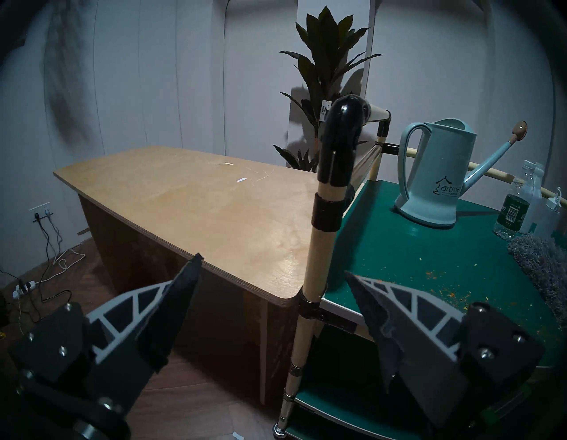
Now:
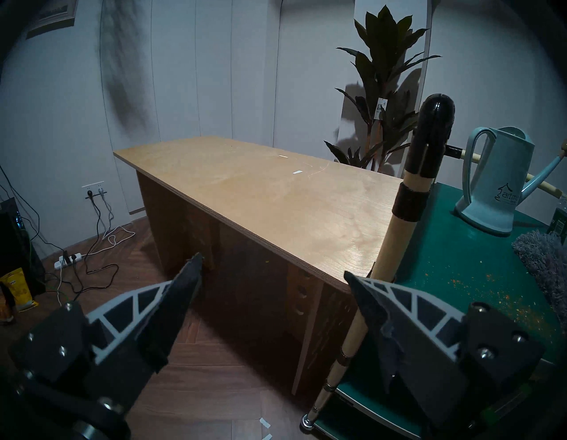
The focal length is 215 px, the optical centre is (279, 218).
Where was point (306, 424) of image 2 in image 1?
[278, 433]
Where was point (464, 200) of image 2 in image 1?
[402, 197]
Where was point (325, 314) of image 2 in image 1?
[279, 322]
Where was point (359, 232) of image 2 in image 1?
[297, 239]
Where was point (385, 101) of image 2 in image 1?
[329, 103]
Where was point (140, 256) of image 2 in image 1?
[92, 279]
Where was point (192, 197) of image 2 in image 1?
[124, 216]
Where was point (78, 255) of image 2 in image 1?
[32, 282]
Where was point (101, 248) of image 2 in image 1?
[53, 273]
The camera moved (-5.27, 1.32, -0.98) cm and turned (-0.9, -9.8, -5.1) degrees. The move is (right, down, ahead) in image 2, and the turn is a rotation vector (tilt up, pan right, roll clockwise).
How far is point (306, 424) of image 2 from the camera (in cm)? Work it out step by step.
In image 1: (278, 433)
Lens distortion: too large to triangulate
Estimated depth ≈ 60.3 cm
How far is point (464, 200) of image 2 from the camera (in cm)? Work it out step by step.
In image 1: (402, 197)
Lens distortion: too large to triangulate
Estimated depth ≈ 42.5 cm
